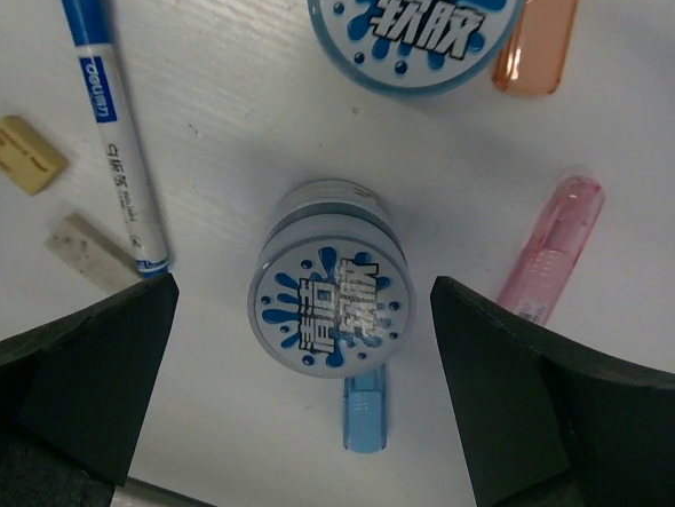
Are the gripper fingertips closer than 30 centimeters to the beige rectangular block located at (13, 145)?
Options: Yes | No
Yes
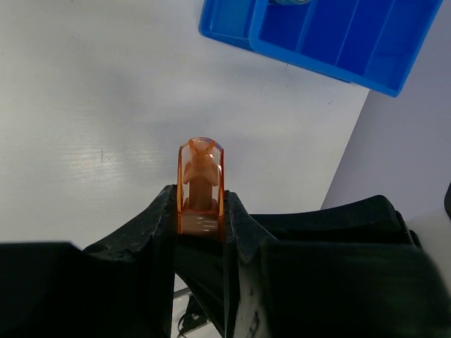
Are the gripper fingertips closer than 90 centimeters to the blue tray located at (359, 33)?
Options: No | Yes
Yes
